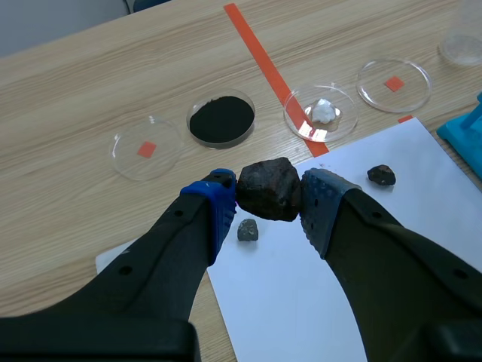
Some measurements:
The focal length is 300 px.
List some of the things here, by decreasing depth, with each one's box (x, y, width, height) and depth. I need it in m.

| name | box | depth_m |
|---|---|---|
| clear petri dish | [356, 59, 76, 54] | 0.384 |
| black powder | [190, 96, 65, 47] | 0.379 |
| clear petri dish | [439, 32, 43, 34] | 0.378 |
| clear petri dish | [110, 116, 72, 65] | 0.374 |
| clear plastic cup | [439, 0, 43, 66] | 0.372 |
| clear petri dish | [284, 84, 74, 59] | 0.360 |
| blue plastic stand | [437, 93, 45, 85] | 0.325 |
| white paper sheet | [208, 119, 274, 243] | 0.281 |

